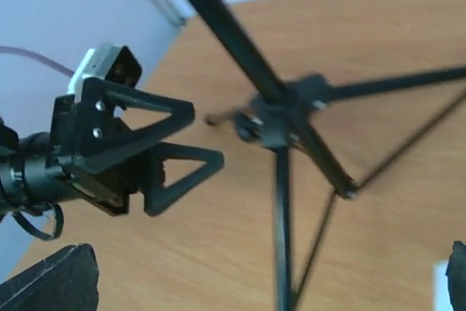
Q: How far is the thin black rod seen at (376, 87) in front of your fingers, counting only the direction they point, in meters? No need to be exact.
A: 0.23
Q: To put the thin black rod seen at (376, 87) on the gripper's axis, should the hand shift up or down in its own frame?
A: down
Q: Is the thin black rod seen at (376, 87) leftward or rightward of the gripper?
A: right
